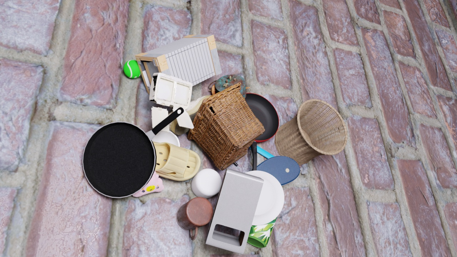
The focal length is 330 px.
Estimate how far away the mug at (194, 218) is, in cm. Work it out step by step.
Opposite edges: (207, 199), (182, 228)
True span ≈ 12.0 cm
Span in the image = √((207 − 182)² + (228 − 199)²) = 38 px
Distance = focal length × true span / span in the image = 330 × 12.0 / 38 = 104.2 cm
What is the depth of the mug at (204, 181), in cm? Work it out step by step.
Opposite edges: (191, 183), (222, 183)
True span ≈ 10.5 cm
Span in the image = 222 − 191 = 31 px
Distance = focal length × true span / span in the image = 330 × 10.5 / 31 = 111.8 cm
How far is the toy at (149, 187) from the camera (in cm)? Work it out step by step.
Opposite edges: (156, 172), (133, 196)
True span ≈ 10.5 cm
Span in the image = √((156 − 133)² + (196 − 172)²) = 33 px
Distance = focal length × true span / span in the image = 330 × 10.5 / 33 = 105.0 cm
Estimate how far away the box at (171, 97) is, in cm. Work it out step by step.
Opposite edges: (153, 73), (192, 128)
True span ≈ 21.5 cm
Span in the image = √((192 − 153)² + (128 − 73)²) = 67 px
Distance = focal length × true span / span in the image = 330 × 21.5 / 67 = 105.9 cm
